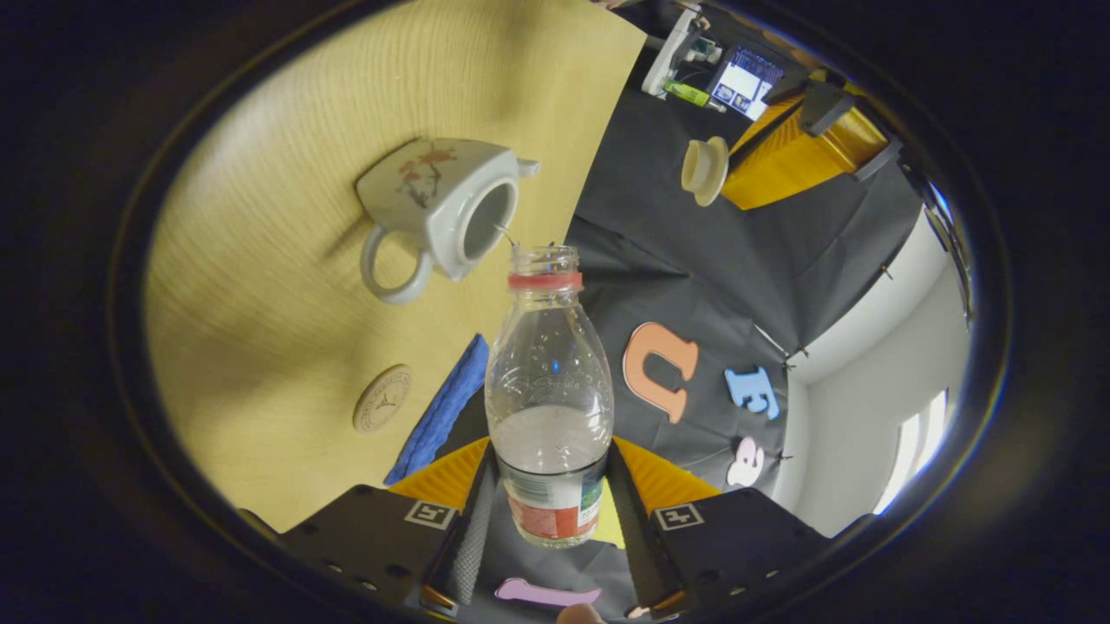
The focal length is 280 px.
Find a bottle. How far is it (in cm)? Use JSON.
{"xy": [549, 384], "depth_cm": 10.6}
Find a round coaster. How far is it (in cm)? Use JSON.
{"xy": [387, 391], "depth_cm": 30.9}
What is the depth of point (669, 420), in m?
0.833
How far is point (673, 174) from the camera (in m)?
0.855
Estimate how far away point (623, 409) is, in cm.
79.5
